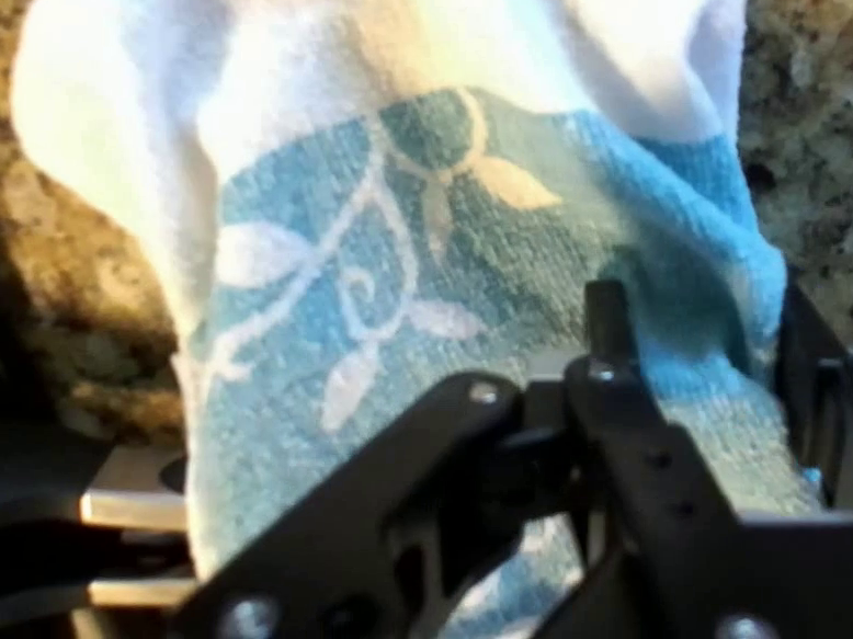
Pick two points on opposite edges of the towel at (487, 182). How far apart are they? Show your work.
True size: about 12.4 cm
Edges: (117, 223), (736, 156)
Size in pixels = sqrt((736 - 117)^2 + (223 - 156)^2) = 623 px
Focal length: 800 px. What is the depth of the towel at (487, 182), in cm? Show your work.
Depth = focal length * true size / size in pixels = 800 * 12.4 / 623 = 15.9 cm
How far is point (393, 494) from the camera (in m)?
0.097
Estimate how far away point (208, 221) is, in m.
0.157
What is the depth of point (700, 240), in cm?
14.8
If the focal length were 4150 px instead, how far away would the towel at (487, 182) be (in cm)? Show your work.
Depth = focal length * true size / size in pixels = 4150 * 12.4 / 623 = 82.6 cm
